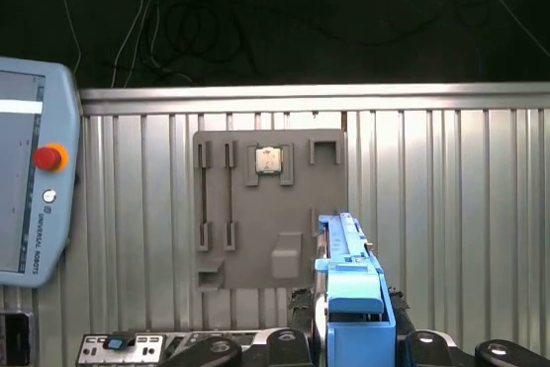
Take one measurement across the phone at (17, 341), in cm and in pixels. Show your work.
Real span ~ 7.8 cm
Edge pixels: (17, 311), (17, 366)
Span in the image = 366 - 311 = 55 px
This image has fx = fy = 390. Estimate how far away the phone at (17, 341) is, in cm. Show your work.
Depth = focal length * real span / span in the image = 390 * 7.8 / 55 = 55.3 cm
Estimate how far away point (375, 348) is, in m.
0.12
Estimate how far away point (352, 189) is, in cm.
54.6
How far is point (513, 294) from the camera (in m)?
0.55
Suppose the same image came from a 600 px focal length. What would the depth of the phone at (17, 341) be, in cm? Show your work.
Depth = focal length * real span / span in the image = 600 * 7.8 / 55 = 85.1 cm
